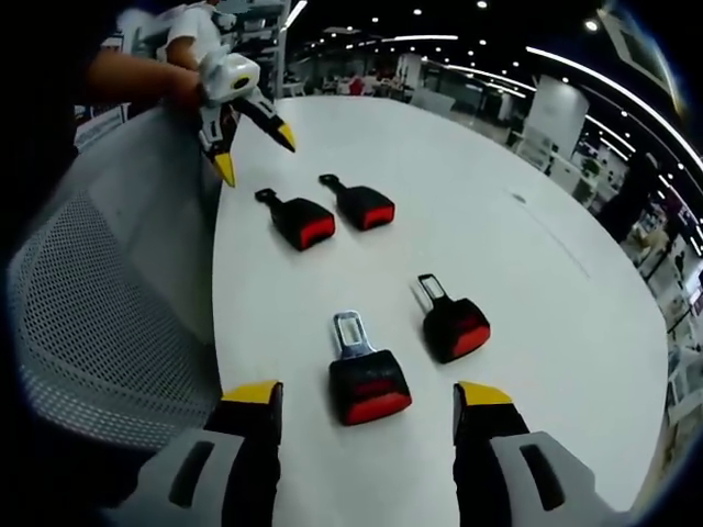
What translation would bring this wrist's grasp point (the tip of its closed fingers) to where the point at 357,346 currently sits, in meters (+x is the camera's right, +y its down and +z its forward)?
(-0.004, -0.001, 0.058)

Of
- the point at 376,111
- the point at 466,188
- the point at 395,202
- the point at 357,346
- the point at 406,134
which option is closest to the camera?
the point at 357,346

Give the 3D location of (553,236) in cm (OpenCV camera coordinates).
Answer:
(42.6, -7.7, 37.4)

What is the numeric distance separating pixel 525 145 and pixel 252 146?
3862mm

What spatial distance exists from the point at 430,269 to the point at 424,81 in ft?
19.452

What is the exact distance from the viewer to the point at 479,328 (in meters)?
0.182

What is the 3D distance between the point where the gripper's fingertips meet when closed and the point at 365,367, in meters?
0.030

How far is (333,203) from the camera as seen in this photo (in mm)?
326

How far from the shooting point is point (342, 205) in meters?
0.299

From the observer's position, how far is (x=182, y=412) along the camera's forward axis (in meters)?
0.111

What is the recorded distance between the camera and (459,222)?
335mm

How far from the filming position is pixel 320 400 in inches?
6.15

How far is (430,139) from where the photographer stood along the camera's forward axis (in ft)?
2.177

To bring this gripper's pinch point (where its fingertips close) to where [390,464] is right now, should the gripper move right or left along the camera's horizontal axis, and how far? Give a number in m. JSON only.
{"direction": "right", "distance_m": 0.020}

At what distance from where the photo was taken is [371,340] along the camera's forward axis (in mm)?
195

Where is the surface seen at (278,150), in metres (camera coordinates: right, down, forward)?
(-0.183, -0.278, 0.462)

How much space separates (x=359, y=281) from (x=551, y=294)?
0.951 feet

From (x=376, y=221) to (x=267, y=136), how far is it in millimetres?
493

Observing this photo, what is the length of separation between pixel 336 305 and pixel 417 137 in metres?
0.679

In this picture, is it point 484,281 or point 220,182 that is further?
point 220,182

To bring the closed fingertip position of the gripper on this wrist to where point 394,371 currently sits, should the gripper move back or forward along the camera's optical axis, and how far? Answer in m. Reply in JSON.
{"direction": "forward", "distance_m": 0.028}

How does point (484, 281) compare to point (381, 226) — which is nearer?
point (484, 281)

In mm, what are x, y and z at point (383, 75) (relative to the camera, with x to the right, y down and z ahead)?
(569, -4335, 3755)

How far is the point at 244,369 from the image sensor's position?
0.532 ft

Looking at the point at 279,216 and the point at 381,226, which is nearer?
the point at 279,216

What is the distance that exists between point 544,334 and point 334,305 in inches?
10.04

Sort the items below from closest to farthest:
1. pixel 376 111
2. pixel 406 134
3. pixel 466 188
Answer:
pixel 466 188 < pixel 406 134 < pixel 376 111
